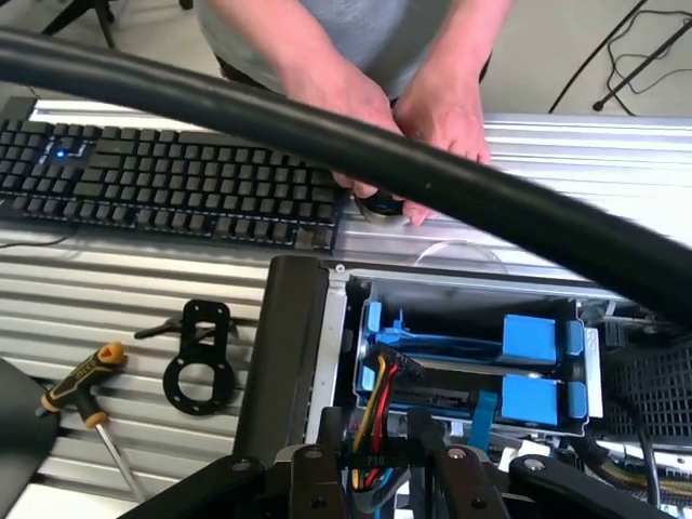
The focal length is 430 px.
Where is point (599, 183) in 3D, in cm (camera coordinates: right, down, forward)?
(25.7, -8.2, 42.6)

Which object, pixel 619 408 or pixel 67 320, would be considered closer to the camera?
pixel 619 408

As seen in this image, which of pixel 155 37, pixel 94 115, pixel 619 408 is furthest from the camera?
pixel 155 37

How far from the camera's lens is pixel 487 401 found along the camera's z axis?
0.614 feet

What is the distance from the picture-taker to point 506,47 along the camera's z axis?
1.60 m

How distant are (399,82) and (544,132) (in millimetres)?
197

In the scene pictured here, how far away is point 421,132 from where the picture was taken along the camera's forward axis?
0.38 metres

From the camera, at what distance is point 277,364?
22.2cm

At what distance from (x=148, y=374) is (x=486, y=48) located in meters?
0.44

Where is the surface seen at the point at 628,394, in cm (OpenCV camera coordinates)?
(18.8, 8.6, 27.9)

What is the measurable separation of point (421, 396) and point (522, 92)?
158.4cm

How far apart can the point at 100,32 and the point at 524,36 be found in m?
1.82

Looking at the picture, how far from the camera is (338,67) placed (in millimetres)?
361

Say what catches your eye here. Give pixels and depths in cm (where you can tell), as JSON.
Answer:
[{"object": "thick black hose", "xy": [324, 130]}, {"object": "worktop", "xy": [108, 288], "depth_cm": 44.9}, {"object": "keyboard", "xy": [162, 184], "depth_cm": 44.6}, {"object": "open computer case", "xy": [283, 358], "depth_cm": 22.2}]

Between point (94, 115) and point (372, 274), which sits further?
point (94, 115)

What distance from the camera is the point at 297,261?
240 mm

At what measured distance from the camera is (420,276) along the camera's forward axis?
0.755 feet

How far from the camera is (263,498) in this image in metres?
0.09
